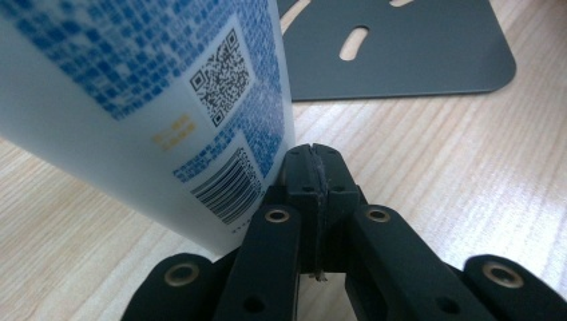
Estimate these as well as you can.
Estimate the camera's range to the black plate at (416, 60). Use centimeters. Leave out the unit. 13.3
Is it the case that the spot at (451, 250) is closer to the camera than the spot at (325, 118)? yes
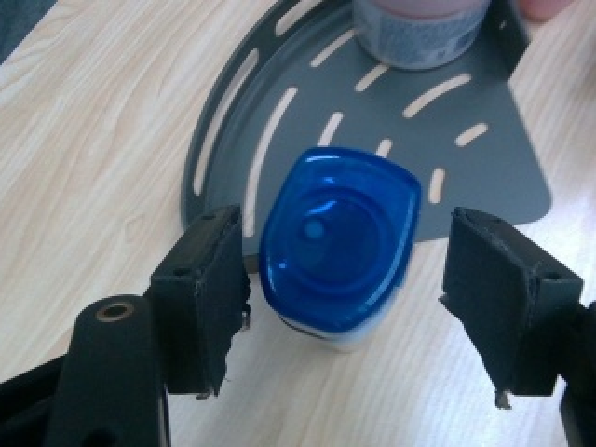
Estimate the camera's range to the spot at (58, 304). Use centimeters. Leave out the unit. 26.8
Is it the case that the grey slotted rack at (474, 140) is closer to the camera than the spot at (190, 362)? no
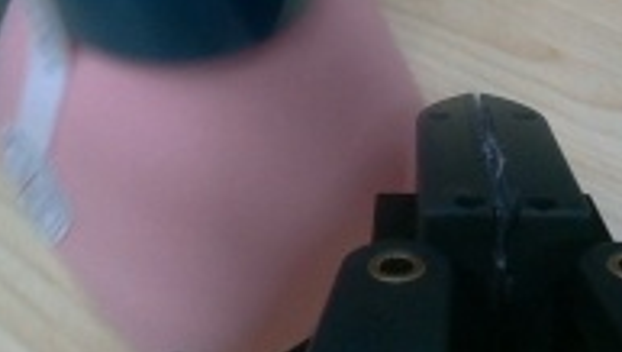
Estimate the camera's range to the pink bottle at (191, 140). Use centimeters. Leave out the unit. 10.6
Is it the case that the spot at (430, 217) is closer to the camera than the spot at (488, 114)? yes
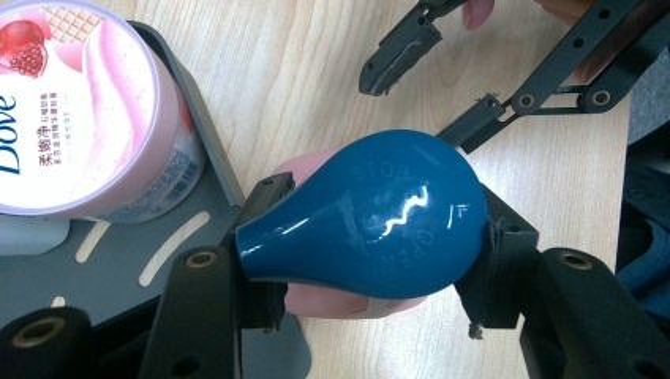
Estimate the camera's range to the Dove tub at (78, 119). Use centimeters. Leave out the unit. 14.2
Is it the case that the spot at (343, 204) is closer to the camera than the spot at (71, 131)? yes
